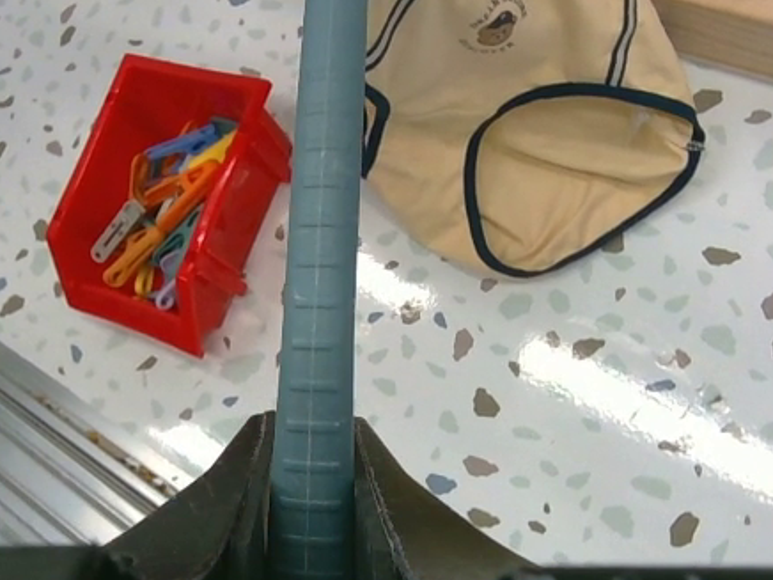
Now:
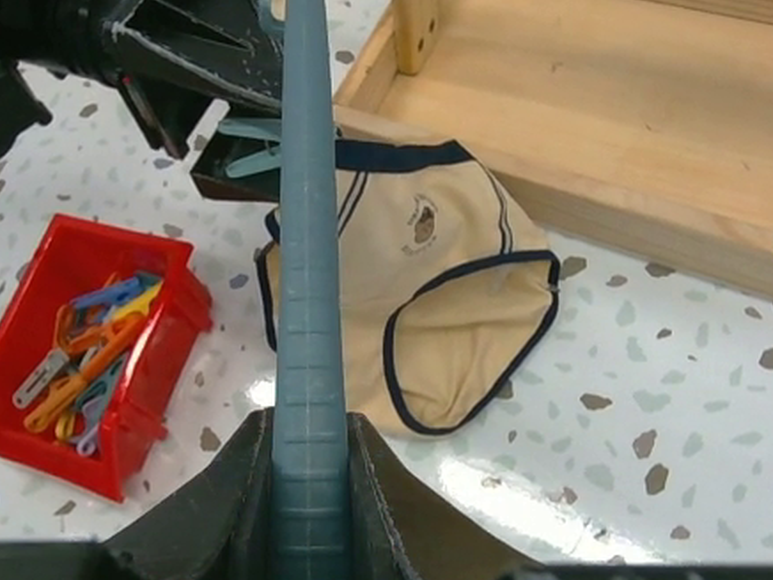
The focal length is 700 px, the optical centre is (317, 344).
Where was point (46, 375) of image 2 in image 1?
[123, 227]
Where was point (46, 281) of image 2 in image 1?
[119, 129]
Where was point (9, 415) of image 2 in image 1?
[88, 270]
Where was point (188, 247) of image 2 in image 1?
[266, 85]
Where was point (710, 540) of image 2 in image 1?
out of view
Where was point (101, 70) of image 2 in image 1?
out of view
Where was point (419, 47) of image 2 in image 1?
out of view
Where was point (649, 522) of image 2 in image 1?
out of view
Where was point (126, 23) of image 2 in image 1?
out of view
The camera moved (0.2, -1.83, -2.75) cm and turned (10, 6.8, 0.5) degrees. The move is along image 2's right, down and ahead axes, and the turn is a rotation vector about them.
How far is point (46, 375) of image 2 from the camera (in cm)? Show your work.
In image 1: (123, 227)
Lens distortion: small
Without the rotation = (123, 227) rotated by (-10, -6.8, -0.5) degrees = (33, 350)
Shift in y = 350 - 375 = -25 px
Pixels from centre = 350 - 344 = 6 px
Depth = (focal length × move down - pixels from centre × move ahead) / shift = (700 × (-1.83) - 6 × (-2.75)) / (-25) = (-1281 - (-16.5)) / (-25) = -1264.5 / (-25) = 50.6 cm
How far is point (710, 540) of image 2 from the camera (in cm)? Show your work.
In image 1: out of view, so can't triangulate
Depth ≈ 41.8 cm
